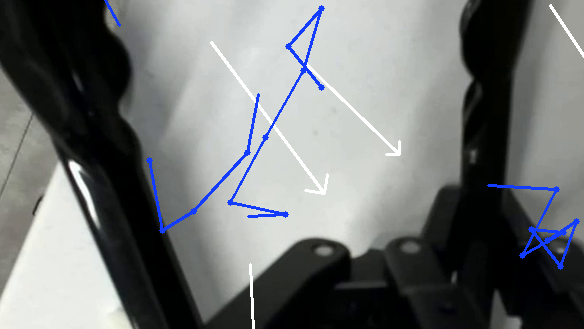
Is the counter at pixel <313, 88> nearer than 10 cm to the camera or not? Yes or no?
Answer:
no
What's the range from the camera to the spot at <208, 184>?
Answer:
16.0 cm
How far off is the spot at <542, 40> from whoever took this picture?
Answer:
14.8 cm
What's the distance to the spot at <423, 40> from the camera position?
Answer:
14.8 cm
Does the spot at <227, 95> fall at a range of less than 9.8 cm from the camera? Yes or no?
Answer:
no
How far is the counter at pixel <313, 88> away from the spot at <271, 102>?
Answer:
1.2 cm
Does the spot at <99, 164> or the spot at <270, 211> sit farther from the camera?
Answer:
the spot at <270, 211>
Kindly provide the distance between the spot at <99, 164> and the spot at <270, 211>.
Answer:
4.8 cm
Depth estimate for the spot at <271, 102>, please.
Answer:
15.3 cm
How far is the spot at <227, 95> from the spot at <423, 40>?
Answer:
5.4 cm
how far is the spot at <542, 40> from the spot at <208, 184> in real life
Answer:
10.0 cm
